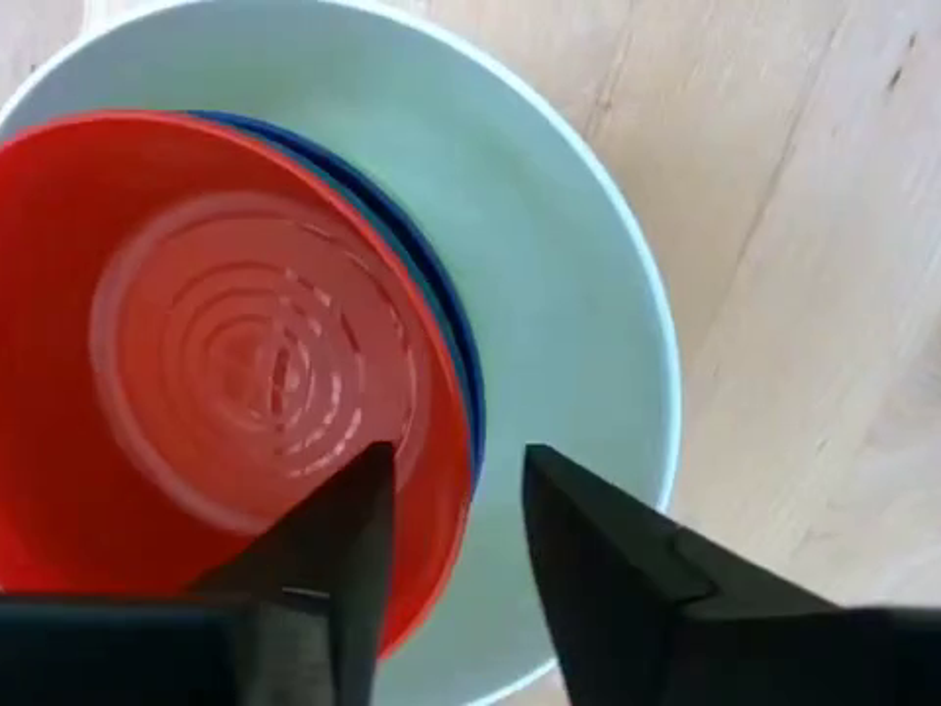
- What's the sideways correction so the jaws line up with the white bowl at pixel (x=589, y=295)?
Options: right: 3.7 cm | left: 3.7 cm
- right: 3.7 cm
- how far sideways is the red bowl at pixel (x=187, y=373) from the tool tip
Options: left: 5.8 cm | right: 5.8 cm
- left: 5.8 cm
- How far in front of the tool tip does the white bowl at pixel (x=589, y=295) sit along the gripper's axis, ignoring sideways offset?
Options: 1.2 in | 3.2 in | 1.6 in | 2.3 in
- 2.3 in
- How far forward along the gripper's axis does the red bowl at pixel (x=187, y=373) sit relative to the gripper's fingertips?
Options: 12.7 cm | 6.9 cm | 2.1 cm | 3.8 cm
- 3.8 cm
